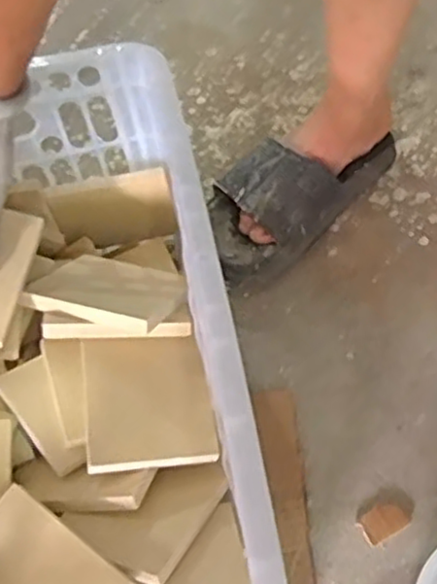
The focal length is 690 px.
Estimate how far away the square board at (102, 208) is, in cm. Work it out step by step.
Edges: (54, 220), (172, 200)
Real span ≈ 10.3 cm
Span in pixels = √((172 − 54)² + (220 − 200)²) = 120 px
Distance from the camera = focal length × real span ÷ span in pixels = 690 × 10.3 ÷ 120 = 59.2 cm
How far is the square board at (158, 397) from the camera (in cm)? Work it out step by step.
Edges: (85, 410), (213, 410)
Real span ≈ 8.4 cm
Span in pixels = 213 − 85 = 128 px
Distance from the camera = focal length × real span ÷ span in pixels = 690 × 8.4 ÷ 128 = 45.3 cm
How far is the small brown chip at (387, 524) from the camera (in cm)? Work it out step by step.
Edges: (366, 541), (409, 513)
Real span ≈ 3.7 cm
Span in pixels = √((409 − 366)² + (541 − 513)²) = 51 px
Distance from the camera = focal length × real span ÷ span in pixels = 690 × 3.7 ÷ 51 = 50.1 cm
